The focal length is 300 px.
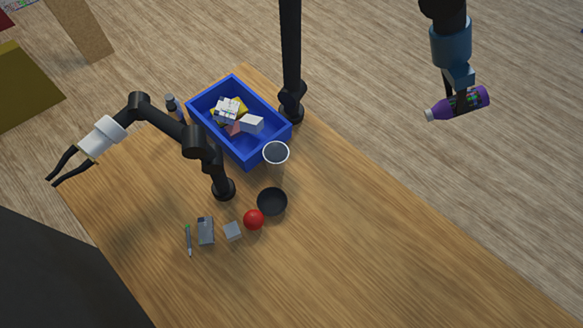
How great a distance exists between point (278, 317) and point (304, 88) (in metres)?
0.66

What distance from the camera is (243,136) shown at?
1.01 meters

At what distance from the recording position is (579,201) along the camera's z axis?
1.70 meters

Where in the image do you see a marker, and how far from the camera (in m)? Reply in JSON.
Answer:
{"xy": [189, 239], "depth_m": 0.830}

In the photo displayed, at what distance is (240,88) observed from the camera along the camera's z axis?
1.05m

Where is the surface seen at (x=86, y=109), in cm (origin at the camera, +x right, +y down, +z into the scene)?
(-127.1, -33.7, 186.2)

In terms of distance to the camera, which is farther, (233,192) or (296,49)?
(233,192)

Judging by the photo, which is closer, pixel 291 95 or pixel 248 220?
pixel 248 220

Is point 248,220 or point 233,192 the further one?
point 233,192

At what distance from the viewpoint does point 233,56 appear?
2136 mm

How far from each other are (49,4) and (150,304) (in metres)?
1.82

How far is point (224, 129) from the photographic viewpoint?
3.304 feet

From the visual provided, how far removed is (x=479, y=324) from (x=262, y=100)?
0.88 m

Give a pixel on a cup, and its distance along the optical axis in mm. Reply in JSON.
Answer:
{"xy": [276, 155], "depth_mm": 952}

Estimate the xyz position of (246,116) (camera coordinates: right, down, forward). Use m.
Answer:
(-0.144, -0.154, 0.967)

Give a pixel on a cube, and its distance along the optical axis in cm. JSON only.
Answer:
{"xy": [232, 231], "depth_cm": 81.7}

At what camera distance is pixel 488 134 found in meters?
1.90

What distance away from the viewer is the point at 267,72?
6.805ft

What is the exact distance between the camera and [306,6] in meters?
2.44

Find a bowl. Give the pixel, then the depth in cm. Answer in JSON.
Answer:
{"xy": [272, 201], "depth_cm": 90.1}

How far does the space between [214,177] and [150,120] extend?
205 millimetres
